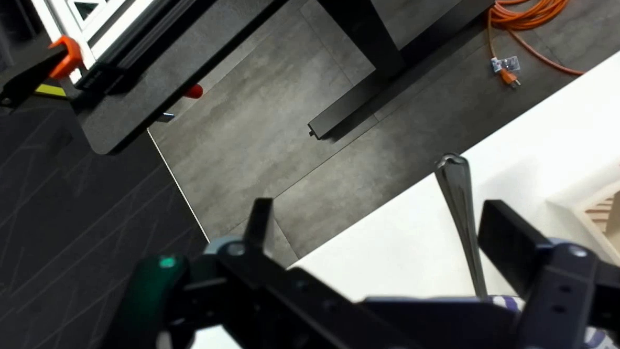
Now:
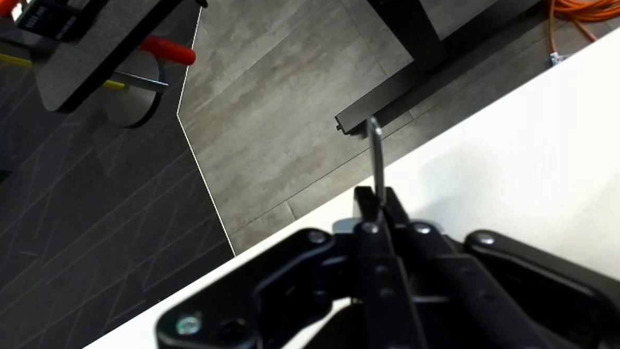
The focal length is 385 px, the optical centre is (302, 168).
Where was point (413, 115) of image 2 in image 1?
[378, 118]
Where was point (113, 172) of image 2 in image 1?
[83, 192]
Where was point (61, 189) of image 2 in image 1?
[26, 214]
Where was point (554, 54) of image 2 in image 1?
[494, 59]
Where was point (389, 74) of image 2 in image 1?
[353, 82]
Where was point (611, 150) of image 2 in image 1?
[552, 171]
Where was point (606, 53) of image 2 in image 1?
[545, 112]
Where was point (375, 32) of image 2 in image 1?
[337, 43]
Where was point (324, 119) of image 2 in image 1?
[296, 126]
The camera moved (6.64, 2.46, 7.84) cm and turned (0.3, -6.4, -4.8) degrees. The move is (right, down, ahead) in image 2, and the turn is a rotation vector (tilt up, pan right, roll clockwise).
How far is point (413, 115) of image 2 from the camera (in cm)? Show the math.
Same point in image 1: (378, 118)
Lens distortion: small
Corrected for the turn = (378, 118) rotated by (-0.3, 6.4, 4.8) degrees = (428, 127)
Shift in x = 428 - 413 = 15 px
Pixels from centre = 428 - 302 = 126 px
Depth = (focal length * move right - pixels from centre * move ahead) / shift = (385 * 6.64 - 126 * 7.84) / 15 = (2556.4 - 987.84) / 15 = 1568.56 / 15 = 104.6 cm
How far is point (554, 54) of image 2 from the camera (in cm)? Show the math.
Same point in image 1: (494, 59)
Lens distortion: small
Corrected for the turn = (494, 59) rotated by (-0.3, 6.4, 4.8) degrees = (560, 73)
Shift in y = 73 - 54 = 19 px
Pixels from centre = 73 - 168 = -95 px
Depth = (focal length * move down - pixels from centre * move ahead) / shift = (385 * 2.46 - (-95) * 7.84) / 19 = (947.1 - (-744.8)) / 19 = 1691.9 / 19 = 89.0 cm
